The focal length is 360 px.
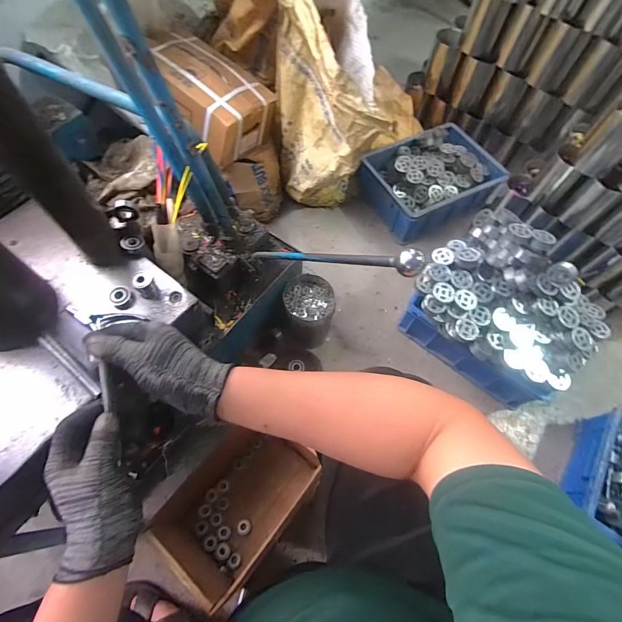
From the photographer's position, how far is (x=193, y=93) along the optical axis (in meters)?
0.926

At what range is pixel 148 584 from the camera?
76.4 centimetres

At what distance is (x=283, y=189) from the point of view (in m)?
1.235

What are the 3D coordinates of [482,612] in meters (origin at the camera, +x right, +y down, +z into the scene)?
(0.099, 0.173, 0.205)

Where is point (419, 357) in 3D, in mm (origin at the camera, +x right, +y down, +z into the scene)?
(312, 134, 1024)

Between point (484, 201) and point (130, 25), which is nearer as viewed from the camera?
point (130, 25)

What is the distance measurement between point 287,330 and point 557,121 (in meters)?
1.108

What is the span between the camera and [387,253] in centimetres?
122.5

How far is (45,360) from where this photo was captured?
1.683ft

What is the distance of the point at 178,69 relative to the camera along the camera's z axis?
0.949 m

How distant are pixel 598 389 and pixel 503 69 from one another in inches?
41.74

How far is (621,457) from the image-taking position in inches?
32.08

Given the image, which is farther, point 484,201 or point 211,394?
point 484,201

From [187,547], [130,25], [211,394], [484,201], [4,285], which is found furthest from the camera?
[484,201]

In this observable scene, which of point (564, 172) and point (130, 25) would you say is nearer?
point (130, 25)

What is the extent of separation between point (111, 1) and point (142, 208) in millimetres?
403

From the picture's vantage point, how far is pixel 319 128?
3.129ft

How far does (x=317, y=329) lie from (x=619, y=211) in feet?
2.614

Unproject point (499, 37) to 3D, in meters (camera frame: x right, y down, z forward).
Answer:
(0.592, -0.860, 1.121)

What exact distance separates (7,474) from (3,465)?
0.046 ft

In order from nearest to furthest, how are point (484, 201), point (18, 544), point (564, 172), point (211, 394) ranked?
point (211, 394) → point (18, 544) → point (564, 172) → point (484, 201)

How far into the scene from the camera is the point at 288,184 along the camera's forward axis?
117.1 centimetres

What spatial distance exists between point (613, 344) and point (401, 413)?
1.103 meters
